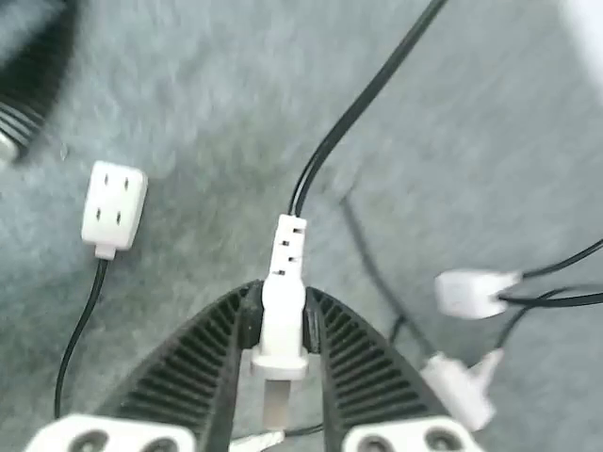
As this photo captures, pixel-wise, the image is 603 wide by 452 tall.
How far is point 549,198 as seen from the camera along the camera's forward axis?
0.359 metres

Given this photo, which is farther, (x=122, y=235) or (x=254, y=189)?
(x=254, y=189)

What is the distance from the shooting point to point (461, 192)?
34.1cm

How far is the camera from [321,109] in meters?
0.319

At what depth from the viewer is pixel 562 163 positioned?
0.363 m

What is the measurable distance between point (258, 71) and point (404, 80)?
0.114 meters

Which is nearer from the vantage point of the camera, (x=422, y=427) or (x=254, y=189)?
(x=422, y=427)

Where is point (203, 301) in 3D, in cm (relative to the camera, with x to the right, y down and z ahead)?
(-7.4, 5.2, 29.2)

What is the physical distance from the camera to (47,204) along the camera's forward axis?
275 mm

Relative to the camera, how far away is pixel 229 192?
0.300m

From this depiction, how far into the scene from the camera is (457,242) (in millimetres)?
338

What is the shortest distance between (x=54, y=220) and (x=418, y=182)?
0.849 ft

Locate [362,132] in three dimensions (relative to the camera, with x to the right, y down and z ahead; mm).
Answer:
(39, -72, 325)

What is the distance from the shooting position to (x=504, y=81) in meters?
0.354

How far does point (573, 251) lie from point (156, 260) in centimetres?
33.4

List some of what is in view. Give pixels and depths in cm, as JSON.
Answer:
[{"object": "slim white plug", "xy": [285, 240], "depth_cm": 13.0}]

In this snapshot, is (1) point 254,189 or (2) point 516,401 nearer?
(1) point 254,189

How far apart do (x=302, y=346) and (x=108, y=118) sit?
0.241 meters
